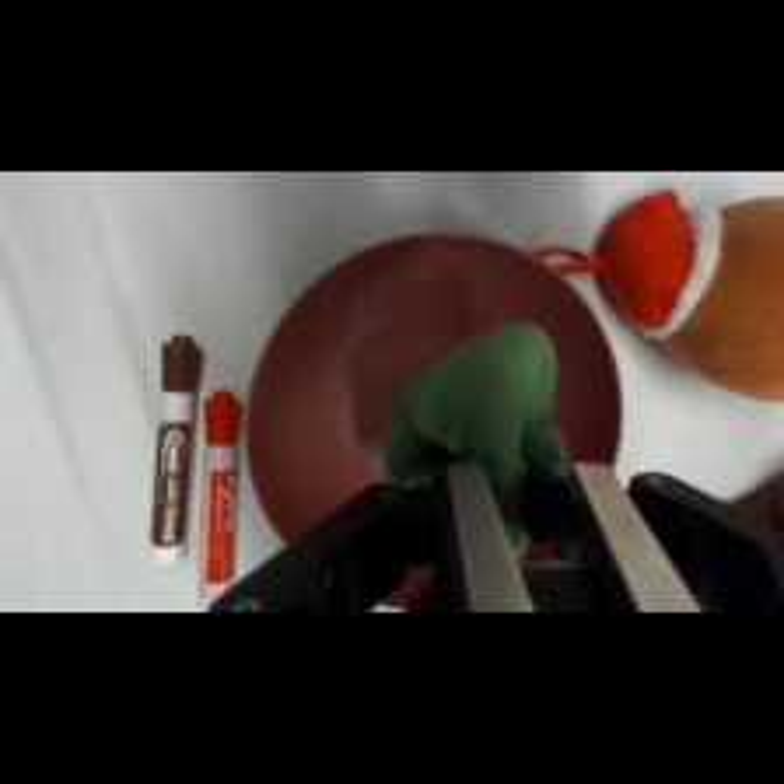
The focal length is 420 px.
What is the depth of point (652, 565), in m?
0.08
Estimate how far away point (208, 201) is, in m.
0.22
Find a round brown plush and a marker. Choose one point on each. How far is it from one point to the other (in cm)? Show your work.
Round brown plush: at (733, 337), depth ~ 20.6 cm
Marker: at (180, 358), depth ~ 21.7 cm
Difference in the image plane ~ 27.5 cm
Depth difference = 21.7 - 20.6 = 1.1 cm
Total distance = sqrt(difference in the image plane**2 + depth difference**2) = sqrt(27.5**2 + 1.1**2) = 27.5 cm
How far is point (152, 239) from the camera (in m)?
0.22
